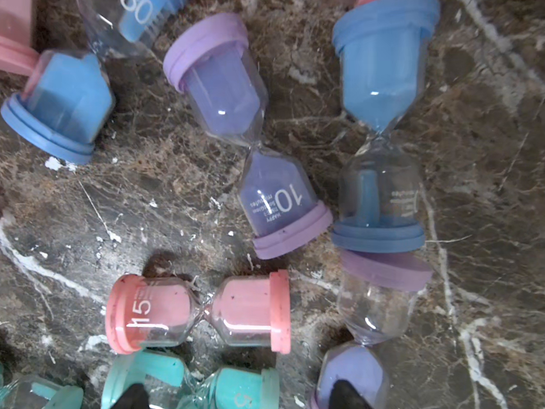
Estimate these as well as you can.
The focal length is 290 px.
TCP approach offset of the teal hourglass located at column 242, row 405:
4.4 cm
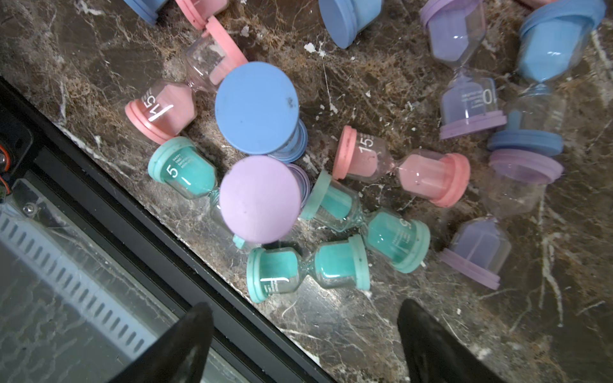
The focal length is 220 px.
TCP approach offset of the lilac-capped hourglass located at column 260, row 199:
3.3 cm
